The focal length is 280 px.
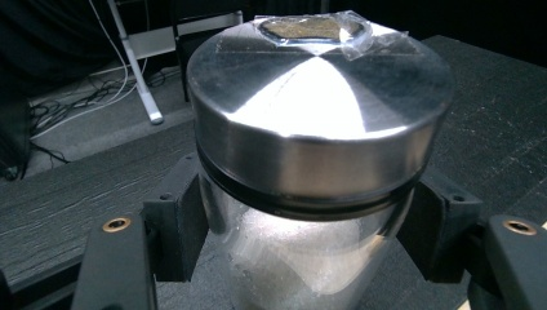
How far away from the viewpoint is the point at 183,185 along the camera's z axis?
3.12 inches

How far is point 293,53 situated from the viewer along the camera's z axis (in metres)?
0.066

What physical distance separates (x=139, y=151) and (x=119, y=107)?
161.1 centimetres

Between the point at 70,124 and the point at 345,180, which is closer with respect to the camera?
the point at 345,180

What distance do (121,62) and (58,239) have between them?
82.24 inches

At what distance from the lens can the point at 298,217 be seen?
6.0 centimetres

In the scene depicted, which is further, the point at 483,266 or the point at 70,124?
the point at 70,124

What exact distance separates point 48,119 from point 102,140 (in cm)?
51.0

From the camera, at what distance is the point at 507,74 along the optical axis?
726mm

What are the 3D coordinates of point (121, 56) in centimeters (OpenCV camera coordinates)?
(-113.8, -74.2, 208.5)

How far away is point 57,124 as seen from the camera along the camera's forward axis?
1.786 meters

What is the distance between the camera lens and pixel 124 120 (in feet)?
5.902

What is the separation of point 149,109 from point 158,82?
0.437 m

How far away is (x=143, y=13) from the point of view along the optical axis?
85.98 inches

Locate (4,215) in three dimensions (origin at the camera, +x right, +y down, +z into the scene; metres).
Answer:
(-0.424, 0.094, 0.439)

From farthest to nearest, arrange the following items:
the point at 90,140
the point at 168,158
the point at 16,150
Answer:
1. the point at 90,140
2. the point at 16,150
3. the point at 168,158

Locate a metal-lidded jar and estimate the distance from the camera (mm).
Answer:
(310, 187), 55 mm

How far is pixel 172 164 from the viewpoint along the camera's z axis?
51.4cm
